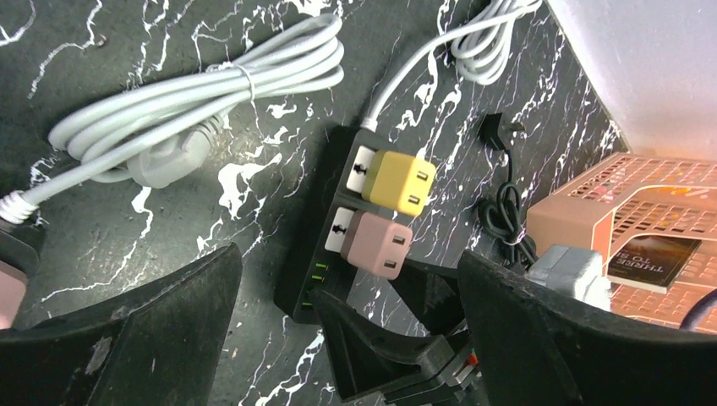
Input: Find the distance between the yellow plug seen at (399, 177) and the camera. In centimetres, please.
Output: 25.8 centimetres.
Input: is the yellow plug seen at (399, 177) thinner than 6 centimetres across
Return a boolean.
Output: True
